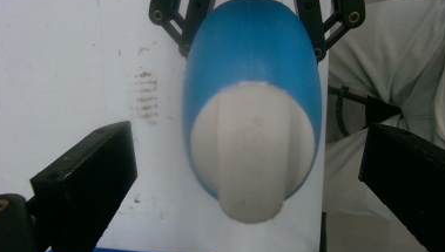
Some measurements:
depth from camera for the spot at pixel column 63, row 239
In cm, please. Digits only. 6.8
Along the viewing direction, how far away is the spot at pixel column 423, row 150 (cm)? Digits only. 7.2
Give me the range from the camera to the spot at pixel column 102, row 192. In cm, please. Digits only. 7.9
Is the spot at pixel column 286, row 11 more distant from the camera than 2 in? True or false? true
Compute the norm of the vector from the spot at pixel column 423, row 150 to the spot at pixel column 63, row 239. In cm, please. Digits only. 10.2
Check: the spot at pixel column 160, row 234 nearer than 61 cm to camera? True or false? true
